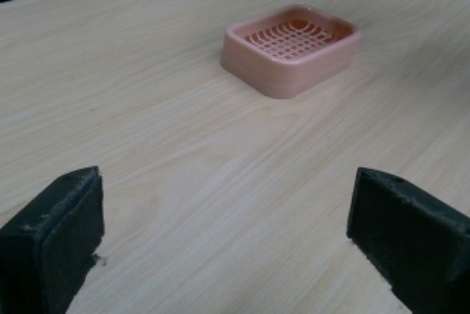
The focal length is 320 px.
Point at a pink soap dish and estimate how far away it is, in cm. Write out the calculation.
Position in the image: (290, 48)
Opposite edges: (229, 71), (356, 31)
Span in the image = √((356 − 229)² + (71 − 31)²) = 133 px
Actual span ≈ 12.9 cm
Depth = focal length × actual span ÷ span in the image = 320 × 12.9 ÷ 133 = 31.0 cm
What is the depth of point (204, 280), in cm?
17.1
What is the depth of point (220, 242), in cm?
18.7
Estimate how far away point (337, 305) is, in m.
0.165
